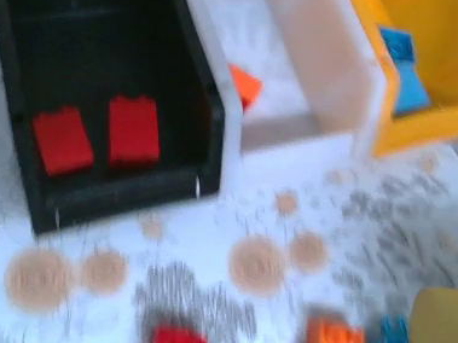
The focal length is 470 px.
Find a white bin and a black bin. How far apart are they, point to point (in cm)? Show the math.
White bin: pixel (313, 7), depth ≈ 35.7 cm
Black bin: pixel (11, 68), depth ≈ 25.8 cm
Offset in the image plane ≈ 20.5 cm
Depth offset = 35.7 − 25.8 = 9.9 cm
Straight-line distance = √(offset in the image plane² + depth offset²) = √(20.5² + 9.9²) = 22.8 cm
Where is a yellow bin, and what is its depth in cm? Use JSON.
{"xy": [440, 7], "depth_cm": 39.0}
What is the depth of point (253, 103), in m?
0.376
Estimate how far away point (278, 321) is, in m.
0.320
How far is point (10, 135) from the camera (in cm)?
32.5
